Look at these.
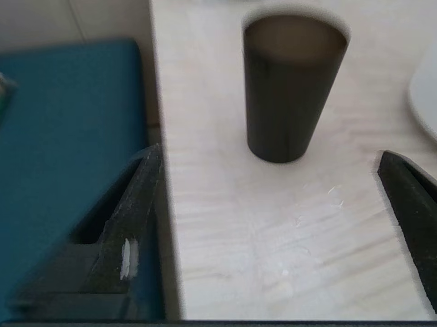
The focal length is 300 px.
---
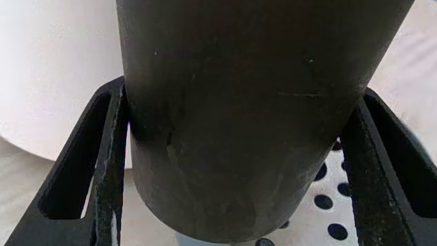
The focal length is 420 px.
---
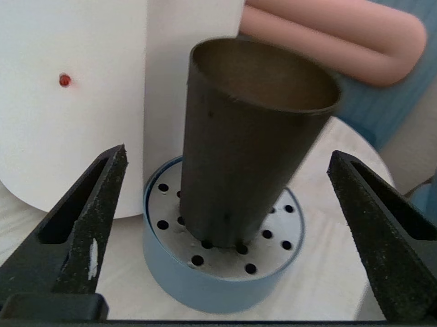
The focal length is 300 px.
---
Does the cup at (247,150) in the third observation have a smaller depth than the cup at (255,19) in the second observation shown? no
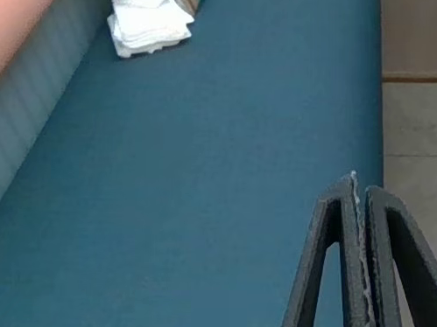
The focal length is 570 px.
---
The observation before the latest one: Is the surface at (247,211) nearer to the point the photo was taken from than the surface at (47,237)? no
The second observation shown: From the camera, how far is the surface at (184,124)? 10.0cm
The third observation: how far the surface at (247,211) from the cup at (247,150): 4.8cm
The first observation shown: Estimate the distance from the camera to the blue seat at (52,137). 73.6cm
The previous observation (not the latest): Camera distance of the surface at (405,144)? 109.3cm
